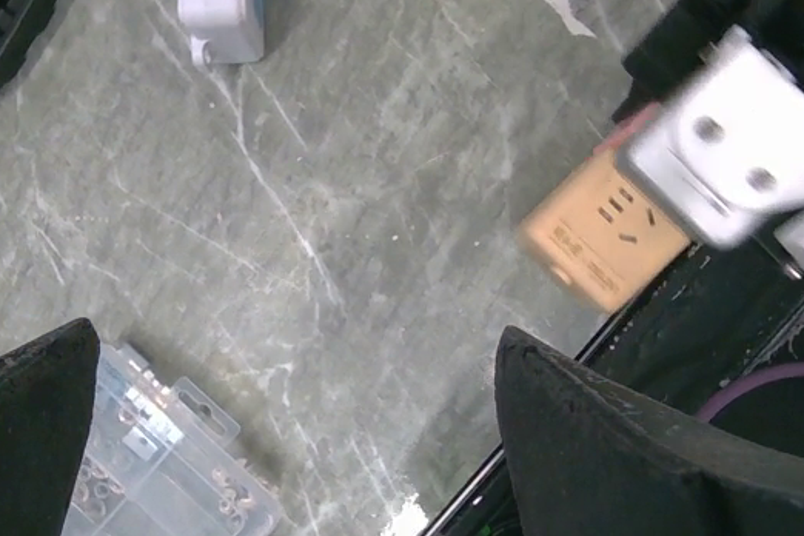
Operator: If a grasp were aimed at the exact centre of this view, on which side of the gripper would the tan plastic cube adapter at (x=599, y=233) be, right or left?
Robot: Right.
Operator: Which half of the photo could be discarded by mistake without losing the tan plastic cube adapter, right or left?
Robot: Left.
